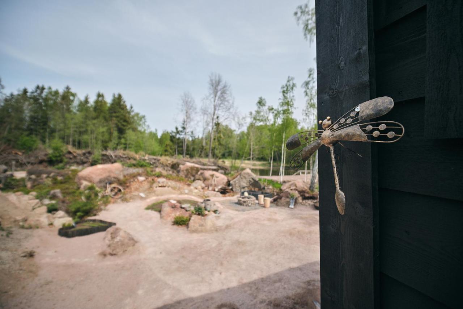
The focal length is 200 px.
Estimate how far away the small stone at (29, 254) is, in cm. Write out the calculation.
Edges: (20, 255), (35, 254)
True span ≈ 32.1 cm
Apparent span = √((35 - 20)² + (255 - 254)²) = 15 px
Distance = focal length · true span / apparent span = 200 · 32.1 / 15 = 428.0 cm
